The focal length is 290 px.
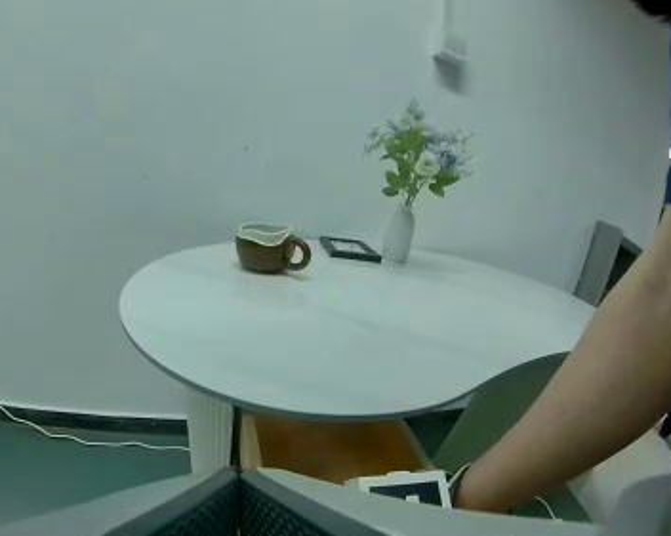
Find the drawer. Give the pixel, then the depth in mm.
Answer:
(330, 451), 402 mm

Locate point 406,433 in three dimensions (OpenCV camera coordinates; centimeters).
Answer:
(11.2, 22.1, 37.4)

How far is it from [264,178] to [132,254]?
1.277 feet

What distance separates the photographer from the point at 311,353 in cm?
26.6

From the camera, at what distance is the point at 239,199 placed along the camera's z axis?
2.259 ft

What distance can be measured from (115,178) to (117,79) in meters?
0.242

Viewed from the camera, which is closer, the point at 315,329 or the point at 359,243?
the point at 315,329

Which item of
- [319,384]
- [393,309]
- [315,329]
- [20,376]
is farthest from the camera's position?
[20,376]

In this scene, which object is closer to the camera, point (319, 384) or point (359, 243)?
point (319, 384)

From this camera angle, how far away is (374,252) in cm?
68.3

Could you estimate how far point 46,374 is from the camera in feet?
1.907

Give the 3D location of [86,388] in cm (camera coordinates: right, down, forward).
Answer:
(-80.3, 37.9, 64.9)

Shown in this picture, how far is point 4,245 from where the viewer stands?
459 millimetres

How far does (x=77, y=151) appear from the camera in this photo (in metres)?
0.506

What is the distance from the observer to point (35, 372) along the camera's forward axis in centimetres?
56.1

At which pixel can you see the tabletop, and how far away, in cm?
(378, 334), 33.2 cm

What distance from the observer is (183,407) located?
0.798m

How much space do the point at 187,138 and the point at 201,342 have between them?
0.568 metres

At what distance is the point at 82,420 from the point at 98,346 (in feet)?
1.213
